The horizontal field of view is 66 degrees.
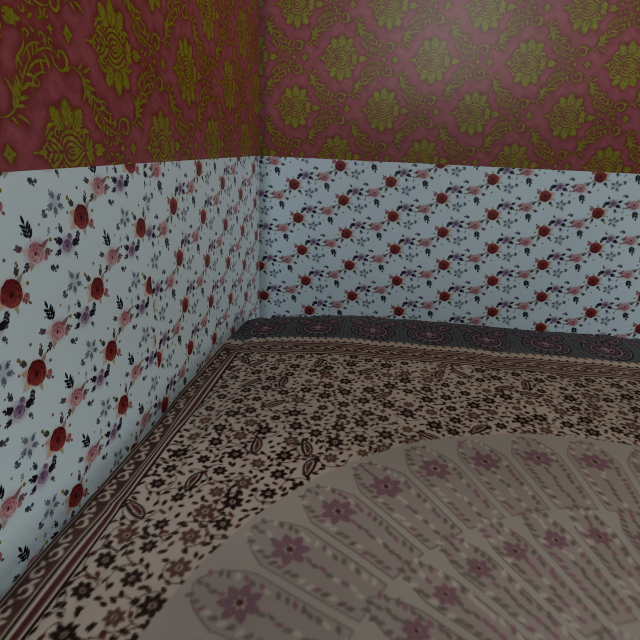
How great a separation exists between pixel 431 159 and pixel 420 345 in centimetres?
52.8

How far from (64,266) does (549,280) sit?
1.244 metres

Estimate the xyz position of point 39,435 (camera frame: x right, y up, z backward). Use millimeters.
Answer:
(-304, -125, -534)

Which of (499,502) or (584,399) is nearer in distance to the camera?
(499,502)

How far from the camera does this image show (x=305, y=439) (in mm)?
745

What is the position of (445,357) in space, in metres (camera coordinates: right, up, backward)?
(0.270, -0.081, -1.059)

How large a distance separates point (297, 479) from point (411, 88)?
1.045 m

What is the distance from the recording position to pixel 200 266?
0.981 meters

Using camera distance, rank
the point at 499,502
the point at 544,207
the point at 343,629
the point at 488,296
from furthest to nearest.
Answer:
the point at 488,296 → the point at 544,207 → the point at 499,502 → the point at 343,629

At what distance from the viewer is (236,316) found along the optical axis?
1271mm

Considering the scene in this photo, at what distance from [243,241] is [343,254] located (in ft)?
1.005

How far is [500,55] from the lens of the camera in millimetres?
1216

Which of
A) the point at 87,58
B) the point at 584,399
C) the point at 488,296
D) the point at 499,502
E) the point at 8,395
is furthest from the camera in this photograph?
the point at 488,296

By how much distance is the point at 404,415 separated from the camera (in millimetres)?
821

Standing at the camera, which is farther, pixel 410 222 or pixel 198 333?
pixel 410 222

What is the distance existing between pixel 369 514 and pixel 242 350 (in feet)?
1.883

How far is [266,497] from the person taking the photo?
620 mm

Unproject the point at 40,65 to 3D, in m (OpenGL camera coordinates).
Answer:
(-0.278, 0.253, -0.490)

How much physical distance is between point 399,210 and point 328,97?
0.352 meters

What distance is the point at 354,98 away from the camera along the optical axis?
1.289 metres

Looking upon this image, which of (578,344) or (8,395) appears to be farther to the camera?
(578,344)

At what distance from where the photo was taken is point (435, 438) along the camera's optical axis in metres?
0.759

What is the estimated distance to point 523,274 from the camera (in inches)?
54.43
